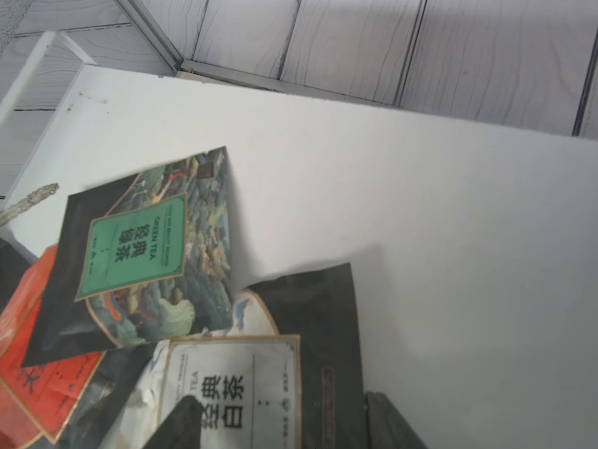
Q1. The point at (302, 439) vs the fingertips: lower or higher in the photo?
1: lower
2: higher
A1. 1

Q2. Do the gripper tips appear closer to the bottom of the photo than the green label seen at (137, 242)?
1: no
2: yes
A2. 2

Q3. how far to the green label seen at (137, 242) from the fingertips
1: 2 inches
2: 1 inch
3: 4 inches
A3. 3

